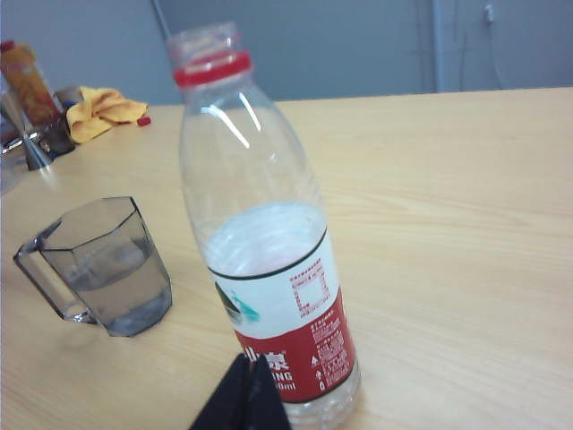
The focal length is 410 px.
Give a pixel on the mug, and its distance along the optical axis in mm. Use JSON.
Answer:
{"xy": [103, 270], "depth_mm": 312}

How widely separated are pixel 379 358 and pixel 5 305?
0.401 m

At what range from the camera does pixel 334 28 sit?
190.2 centimetres

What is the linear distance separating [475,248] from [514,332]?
94 mm

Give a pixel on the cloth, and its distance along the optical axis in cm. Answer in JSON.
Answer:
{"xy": [103, 109], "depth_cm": 103.3}

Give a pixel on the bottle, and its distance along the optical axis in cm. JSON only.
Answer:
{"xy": [269, 270], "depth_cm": 17.4}

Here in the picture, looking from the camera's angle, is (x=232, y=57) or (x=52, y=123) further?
(x=52, y=123)

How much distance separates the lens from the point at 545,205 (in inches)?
14.97

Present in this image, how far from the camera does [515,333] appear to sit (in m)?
0.272

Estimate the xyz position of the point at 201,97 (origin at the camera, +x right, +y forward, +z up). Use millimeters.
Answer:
(-35, 159, 45)

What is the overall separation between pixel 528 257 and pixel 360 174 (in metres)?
0.232

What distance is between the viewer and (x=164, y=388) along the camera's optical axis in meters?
0.297

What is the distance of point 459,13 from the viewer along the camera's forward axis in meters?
1.635

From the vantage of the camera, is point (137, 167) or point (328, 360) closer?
point (328, 360)

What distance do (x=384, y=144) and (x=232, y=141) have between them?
0.450 meters

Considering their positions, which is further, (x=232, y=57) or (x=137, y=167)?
(x=137, y=167)

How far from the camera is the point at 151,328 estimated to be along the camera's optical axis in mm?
356

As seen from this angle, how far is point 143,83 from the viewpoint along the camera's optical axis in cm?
224.3

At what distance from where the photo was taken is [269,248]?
0.563ft

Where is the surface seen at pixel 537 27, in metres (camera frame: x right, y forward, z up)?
(0.915, 1.515, 0.693)
